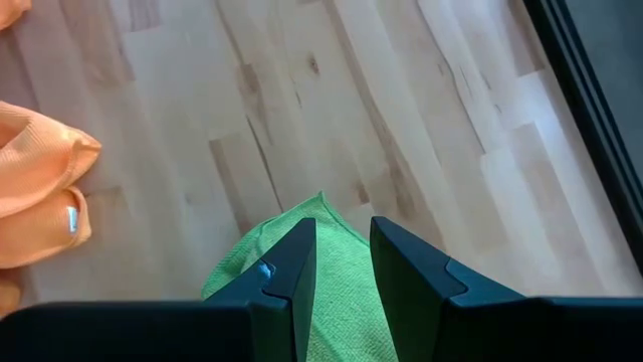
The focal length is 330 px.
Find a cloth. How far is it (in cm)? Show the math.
Position in the image: (50, 151)
Opposite edges: (50, 119), (50, 254)
Size in pixels = 254 − 119 = 135 px
Physical size ≈ 11.3 cm
Depth = focal length × physical size ÷ size in pixels = 330 × 11.3 ÷ 135 = 27.6 cm
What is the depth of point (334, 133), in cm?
34.0
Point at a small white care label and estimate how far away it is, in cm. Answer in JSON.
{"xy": [72, 211], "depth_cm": 27.1}
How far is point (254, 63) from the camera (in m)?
0.336
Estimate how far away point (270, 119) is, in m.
0.332
